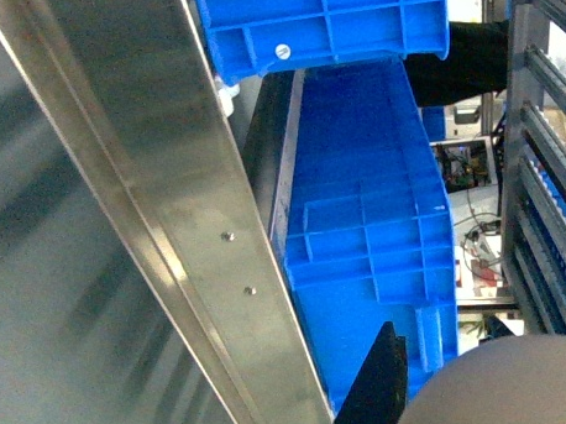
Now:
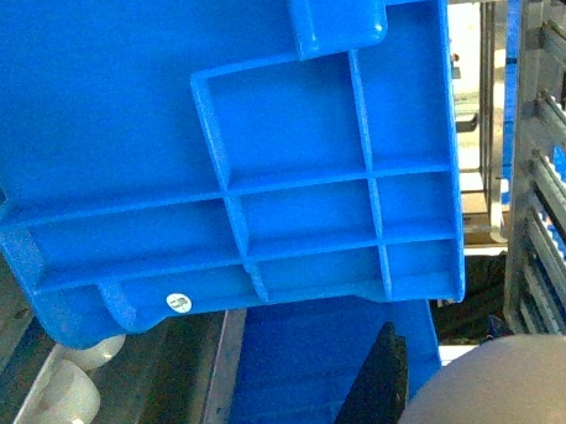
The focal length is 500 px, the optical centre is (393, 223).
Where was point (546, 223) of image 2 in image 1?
[537, 168]
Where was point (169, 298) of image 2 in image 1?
[278, 48]
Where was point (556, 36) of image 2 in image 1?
out of view
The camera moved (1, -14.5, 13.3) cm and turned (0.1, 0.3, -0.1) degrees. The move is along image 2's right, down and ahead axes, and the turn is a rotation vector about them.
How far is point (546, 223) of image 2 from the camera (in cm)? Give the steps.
Match in image 1: (537, 168)
Lens distortion: small
Corrected for the turn = (537, 168) rotated by (-0.1, -0.3, 0.1) degrees = (534, 169)
Parallax in y = 169 − 223 = -54 px
Pixels from centre = 169 − 223 = -54 px
Depth = (focal length × move down − pixels from centre × move ahead) ÷ parallax = (500 × (-14.5) − (-54) × 13.3) ÷ (-54) = (-7250 − (-718.2)) ÷ (-54) = -6531.8 ÷ (-54) = 121.0 cm
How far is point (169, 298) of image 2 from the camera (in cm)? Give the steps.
Match in image 1: (278, 48)
Lens distortion: small
Corrected for the turn = (278, 48) rotated by (-0.1, -0.3, 0.1) degrees = (276, 49)
Parallax in y = 49 − 298 = -249 px
Pixels from centre = 49 − 223 = -174 px
Depth = (focal length × move down − pixels from centre × move ahead) ÷ parallax = (500 × (-14.5) − (-174) × 13.3) ÷ (-249) = (-7250 − (-2314.2)) ÷ (-249) = -4935.8 ÷ (-249) = 19.8 cm
